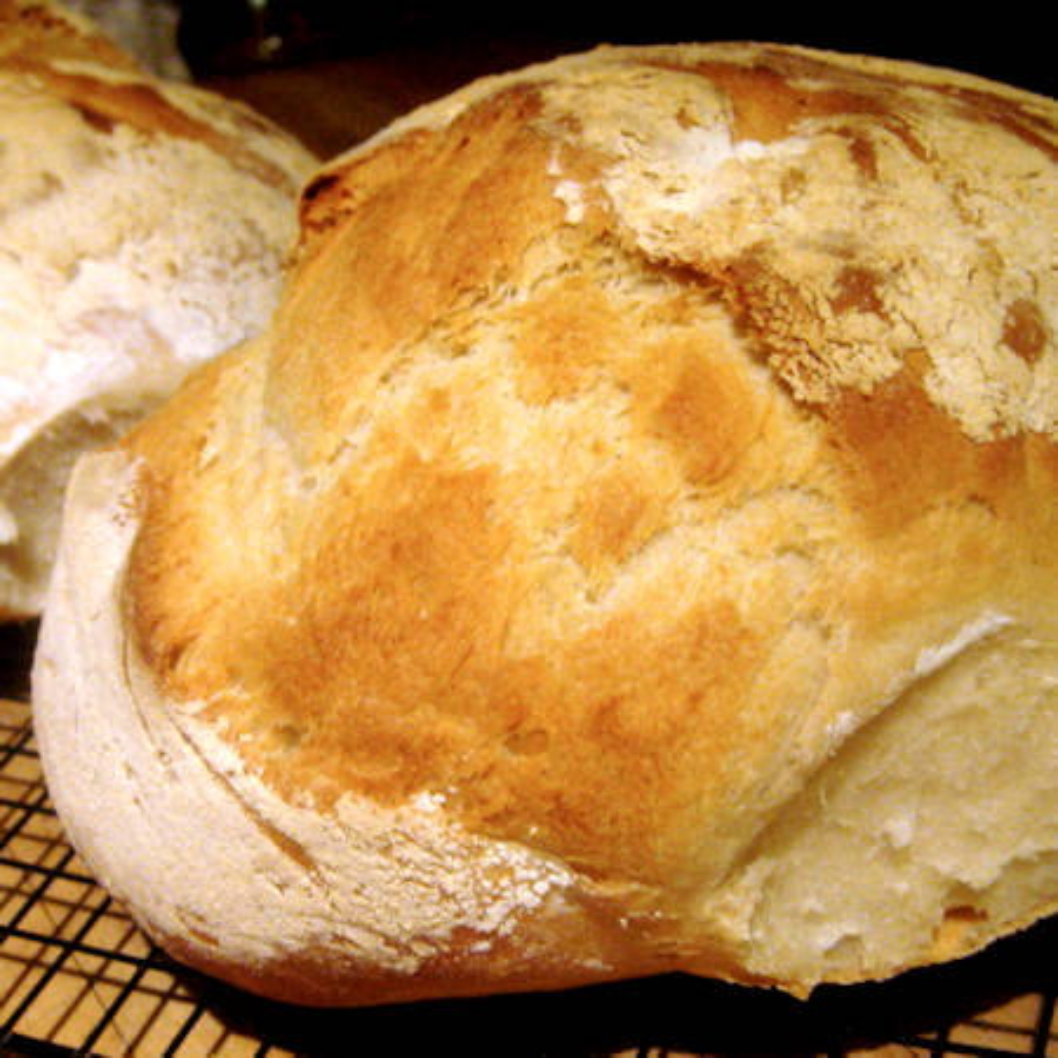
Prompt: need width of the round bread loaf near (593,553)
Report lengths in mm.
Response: approx. 190 mm

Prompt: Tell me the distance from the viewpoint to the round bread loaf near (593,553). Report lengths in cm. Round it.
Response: approx. 30 cm

